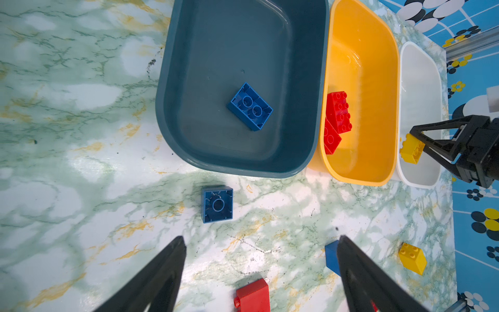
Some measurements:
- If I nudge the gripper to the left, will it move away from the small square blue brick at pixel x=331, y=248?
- Yes.
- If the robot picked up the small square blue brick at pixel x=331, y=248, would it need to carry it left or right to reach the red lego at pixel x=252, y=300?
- Left.
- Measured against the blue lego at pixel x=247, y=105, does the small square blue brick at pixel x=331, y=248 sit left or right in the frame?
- Right.
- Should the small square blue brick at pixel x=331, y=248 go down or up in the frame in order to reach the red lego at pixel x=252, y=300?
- Down.
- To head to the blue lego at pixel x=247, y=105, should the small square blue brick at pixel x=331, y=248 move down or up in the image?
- Up.
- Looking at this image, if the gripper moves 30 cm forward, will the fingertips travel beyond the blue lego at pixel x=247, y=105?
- Yes.
